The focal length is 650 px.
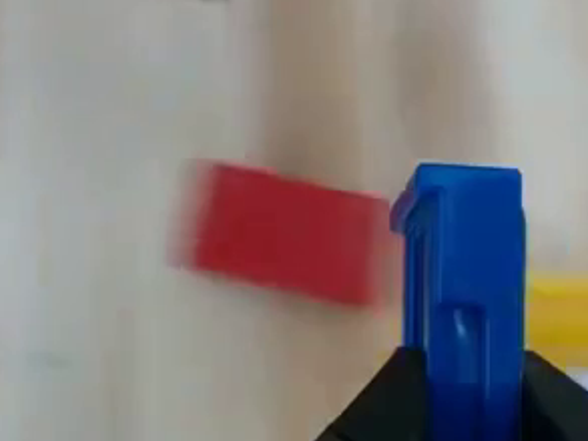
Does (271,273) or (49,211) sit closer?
(271,273)

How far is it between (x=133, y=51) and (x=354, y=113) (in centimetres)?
7.7

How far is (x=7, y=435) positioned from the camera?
213 mm

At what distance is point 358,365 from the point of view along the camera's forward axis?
20.8 centimetres

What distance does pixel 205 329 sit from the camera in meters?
0.21

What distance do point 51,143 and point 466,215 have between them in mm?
175

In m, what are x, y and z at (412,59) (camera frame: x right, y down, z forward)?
(0.042, -0.056, 0.229)

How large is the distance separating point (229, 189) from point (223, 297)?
36mm

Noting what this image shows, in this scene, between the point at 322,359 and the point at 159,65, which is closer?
the point at 322,359

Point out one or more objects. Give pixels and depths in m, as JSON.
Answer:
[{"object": "blue block", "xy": [464, 383], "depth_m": 0.086}]

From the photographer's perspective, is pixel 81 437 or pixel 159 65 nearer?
pixel 81 437

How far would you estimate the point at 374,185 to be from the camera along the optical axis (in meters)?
0.22

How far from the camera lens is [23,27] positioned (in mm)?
241

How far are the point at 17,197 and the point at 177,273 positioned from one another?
0.188 feet

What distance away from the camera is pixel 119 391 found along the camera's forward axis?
213 millimetres

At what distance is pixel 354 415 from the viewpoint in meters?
0.08

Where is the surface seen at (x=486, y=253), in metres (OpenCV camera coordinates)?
(0.027, 0.005, 0.090)

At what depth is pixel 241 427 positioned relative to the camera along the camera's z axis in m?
0.21
